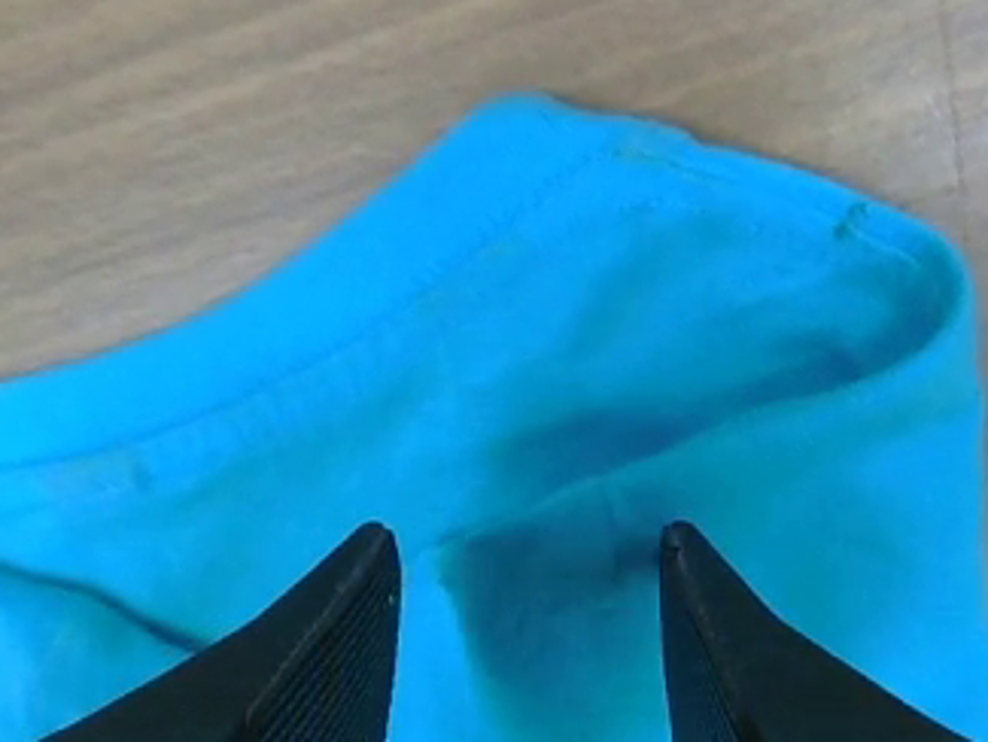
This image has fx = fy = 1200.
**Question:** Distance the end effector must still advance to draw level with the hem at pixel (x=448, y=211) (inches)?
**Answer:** approximately 2.0 inches

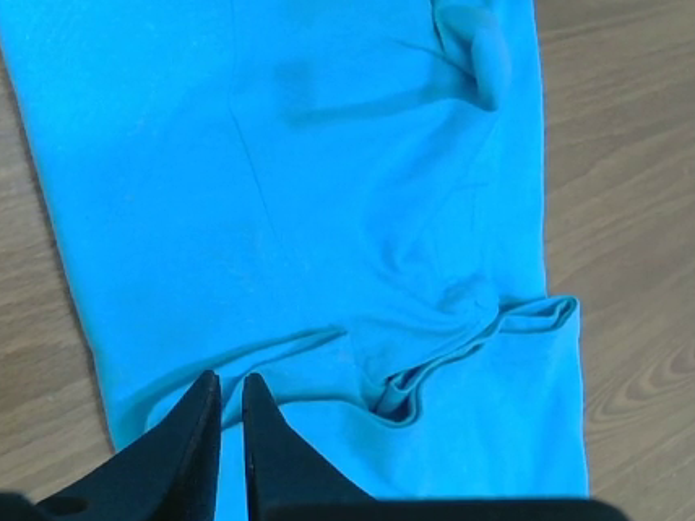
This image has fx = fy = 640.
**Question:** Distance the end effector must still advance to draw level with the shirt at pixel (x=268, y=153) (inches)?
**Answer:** approximately 4.3 inches

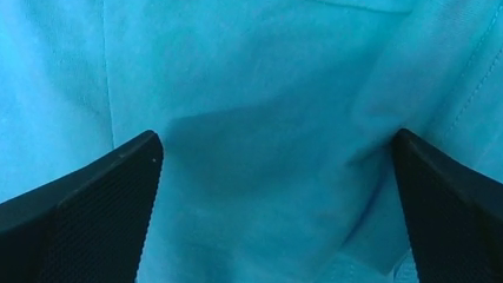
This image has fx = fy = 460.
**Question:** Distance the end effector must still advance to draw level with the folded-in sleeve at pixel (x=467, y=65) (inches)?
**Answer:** approximately 0.4 inches

